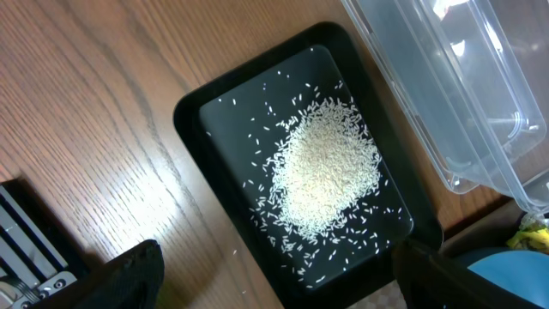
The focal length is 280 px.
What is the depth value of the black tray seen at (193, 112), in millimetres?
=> 291 millimeters
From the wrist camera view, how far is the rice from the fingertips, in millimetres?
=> 223 millimeters
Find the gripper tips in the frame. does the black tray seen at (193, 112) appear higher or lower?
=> higher
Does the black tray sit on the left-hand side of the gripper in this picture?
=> yep
